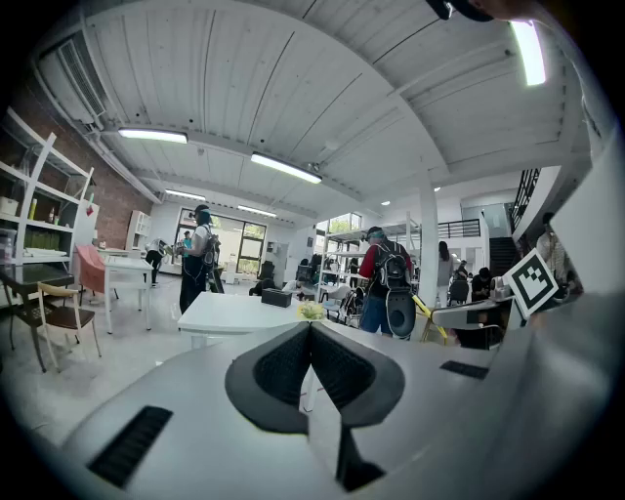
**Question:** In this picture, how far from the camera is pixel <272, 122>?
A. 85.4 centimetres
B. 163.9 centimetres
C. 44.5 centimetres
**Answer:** B

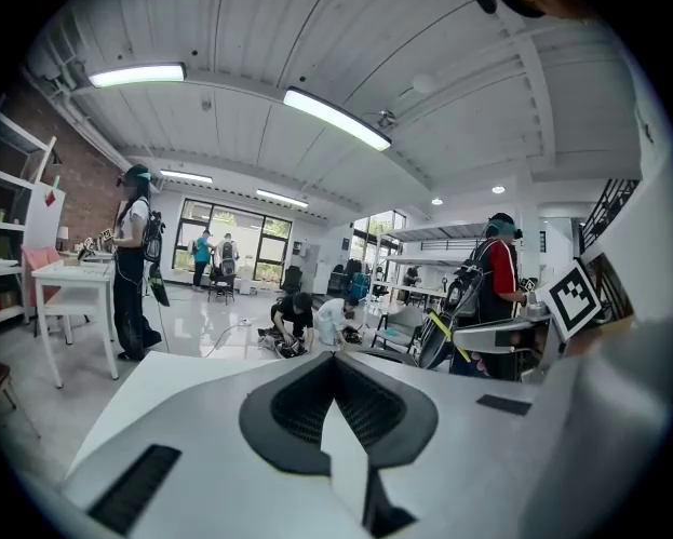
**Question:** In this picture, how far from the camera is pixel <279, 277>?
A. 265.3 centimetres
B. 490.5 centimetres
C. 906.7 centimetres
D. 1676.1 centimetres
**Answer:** B

